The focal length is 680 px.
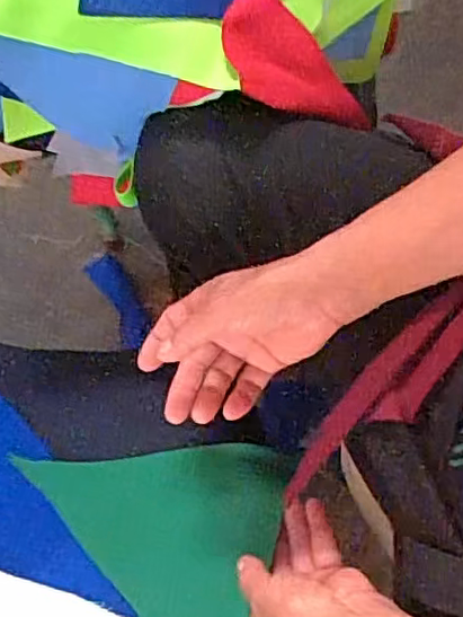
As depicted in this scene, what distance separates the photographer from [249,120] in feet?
1.511

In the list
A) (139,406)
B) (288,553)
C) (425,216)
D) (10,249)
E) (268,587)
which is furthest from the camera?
(10,249)

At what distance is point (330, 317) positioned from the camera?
420 millimetres

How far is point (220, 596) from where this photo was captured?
0.535 m

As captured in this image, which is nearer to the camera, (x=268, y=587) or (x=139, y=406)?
(x=268, y=587)

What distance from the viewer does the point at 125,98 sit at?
46.9 centimetres

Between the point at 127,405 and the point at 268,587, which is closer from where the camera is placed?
the point at 268,587

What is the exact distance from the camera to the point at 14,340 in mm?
963

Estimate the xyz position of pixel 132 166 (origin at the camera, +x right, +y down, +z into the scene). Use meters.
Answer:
(-0.074, -0.108, 0.519)

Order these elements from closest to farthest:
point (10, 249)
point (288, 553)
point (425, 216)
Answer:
point (425, 216)
point (288, 553)
point (10, 249)

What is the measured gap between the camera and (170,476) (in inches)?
22.01

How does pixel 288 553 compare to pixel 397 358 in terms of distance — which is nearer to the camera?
pixel 397 358

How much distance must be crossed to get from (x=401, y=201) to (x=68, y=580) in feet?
1.245

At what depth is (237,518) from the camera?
552 mm

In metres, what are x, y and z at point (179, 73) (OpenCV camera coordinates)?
(-0.032, -0.149, 0.432)

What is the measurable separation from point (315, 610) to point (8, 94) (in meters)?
0.388

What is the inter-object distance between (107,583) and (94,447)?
0.340 feet

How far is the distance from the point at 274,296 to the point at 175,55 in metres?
0.165

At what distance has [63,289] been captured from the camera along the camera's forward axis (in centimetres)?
96.1

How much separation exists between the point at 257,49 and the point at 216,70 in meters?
0.045

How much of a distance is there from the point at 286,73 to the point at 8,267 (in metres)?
0.632

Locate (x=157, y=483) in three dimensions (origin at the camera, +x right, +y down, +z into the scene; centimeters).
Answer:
(-5.8, 13.9, 55.9)

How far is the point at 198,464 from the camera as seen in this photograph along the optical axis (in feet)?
1.838
